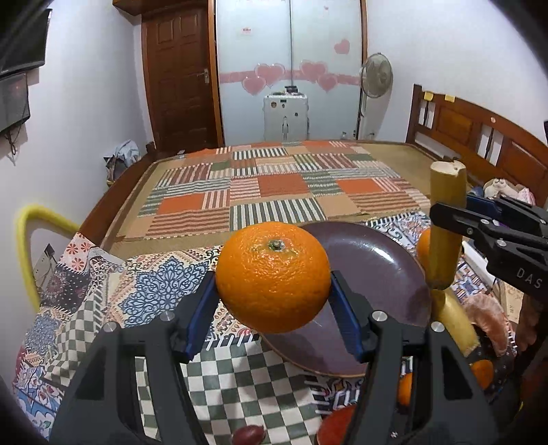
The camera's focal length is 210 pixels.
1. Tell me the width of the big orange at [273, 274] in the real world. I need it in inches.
2in
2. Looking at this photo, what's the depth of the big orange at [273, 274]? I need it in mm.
90mm
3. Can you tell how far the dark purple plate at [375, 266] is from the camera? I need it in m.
0.23m
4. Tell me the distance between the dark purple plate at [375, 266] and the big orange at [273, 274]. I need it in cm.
18cm
